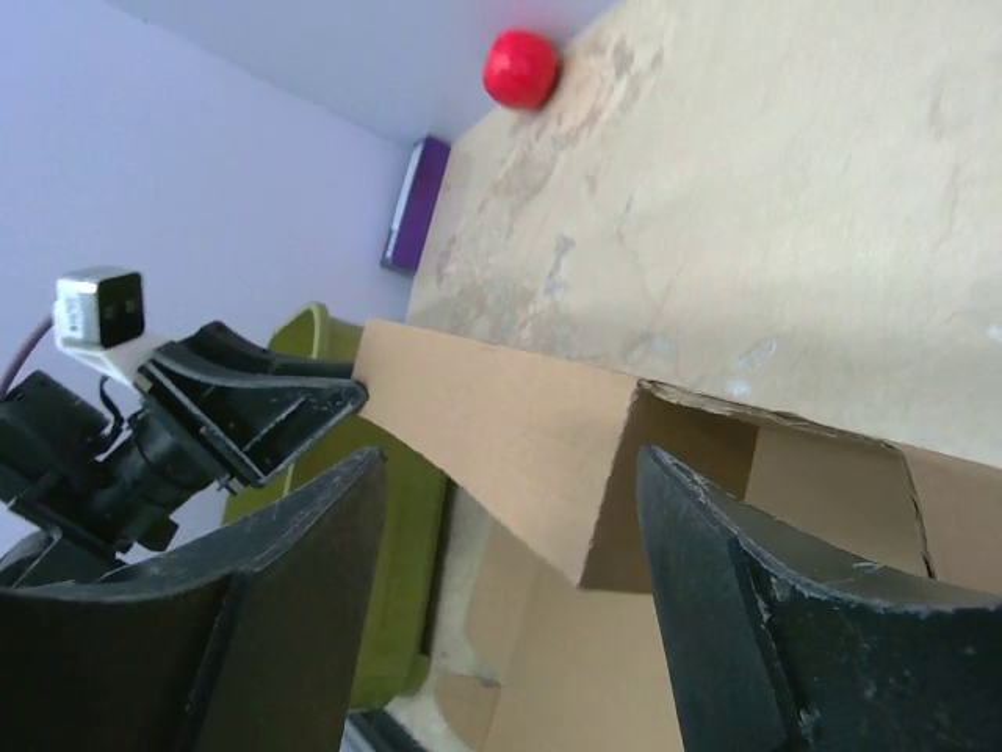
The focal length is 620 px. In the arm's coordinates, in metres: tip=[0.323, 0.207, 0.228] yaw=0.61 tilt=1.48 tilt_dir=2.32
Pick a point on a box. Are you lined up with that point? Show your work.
Box: pixel (540, 434)
Where the gripper would land if lowered straight down: (597, 483)
Offset right in the image ≈ -0.022 m
Offset up in the image ≈ 0.023 m
Image right, in the arm's axes = (cos(yaw), sin(yaw)) = (cos(0.61), sin(0.61)) = (0.820, 0.573)
Image up, in the arm's axes = (-sin(yaw), cos(yaw)) = (-0.573, 0.820)
Move = offset right × image right + offset up × image up = -0.022 × (0.820, 0.573) + 0.023 × (-0.573, 0.820) = (-0.031, 0.006) m
Target = tip + move = (0.323, 0.207) + (-0.031, 0.006) = (0.292, 0.213) m
Length of the move = √((-0.031)² + 0.006²) = 0.032 m
Lined up (within 0.02 m)? 0.032 ≥ 0.02, so no
